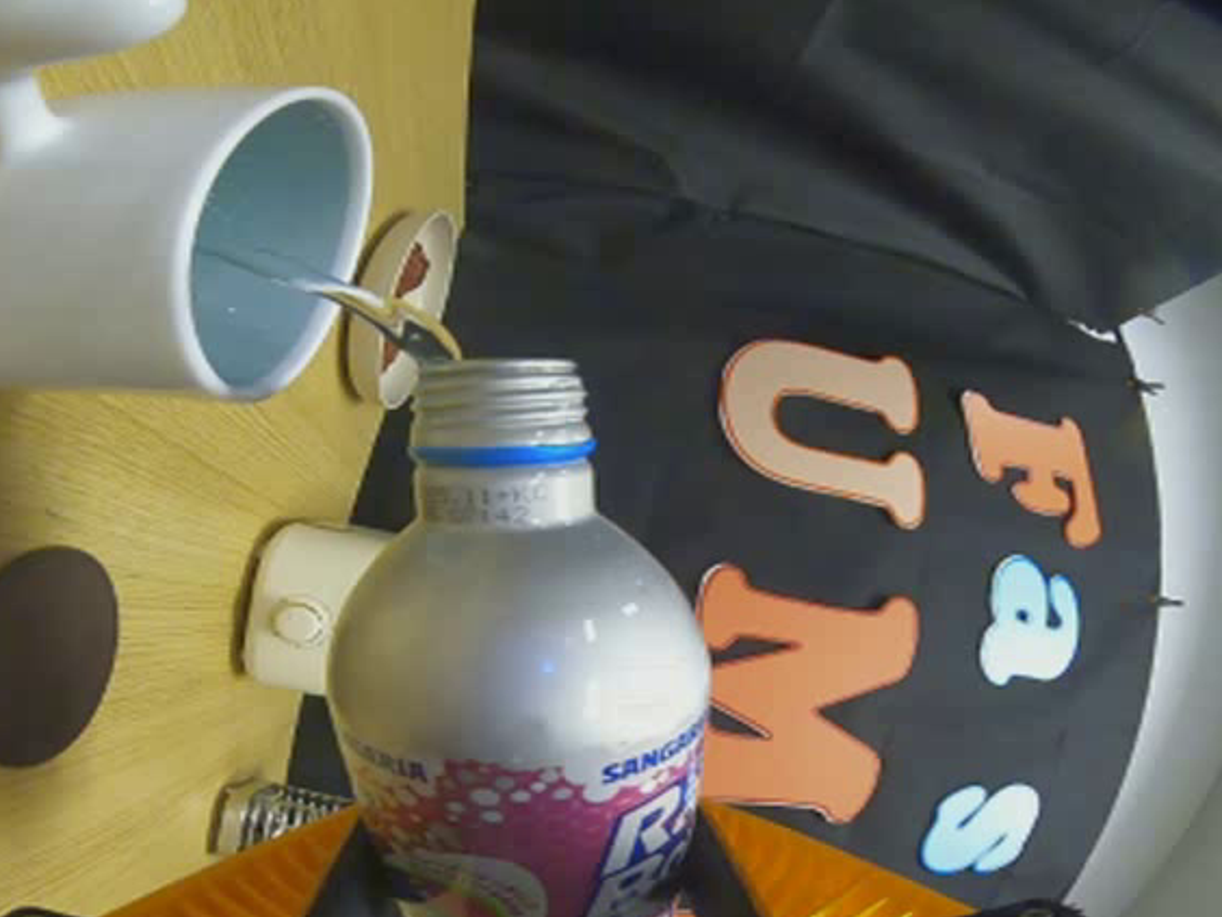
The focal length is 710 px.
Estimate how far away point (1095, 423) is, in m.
0.819
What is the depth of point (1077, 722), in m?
0.761
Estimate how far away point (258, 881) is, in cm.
10.3
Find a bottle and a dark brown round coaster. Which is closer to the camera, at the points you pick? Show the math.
Bottle: at (521, 655), depth ≈ 9.6 cm
Dark brown round coaster: at (37, 627), depth ≈ 22.0 cm
Compare the depths: 9.6 < 22.0
Answer: bottle
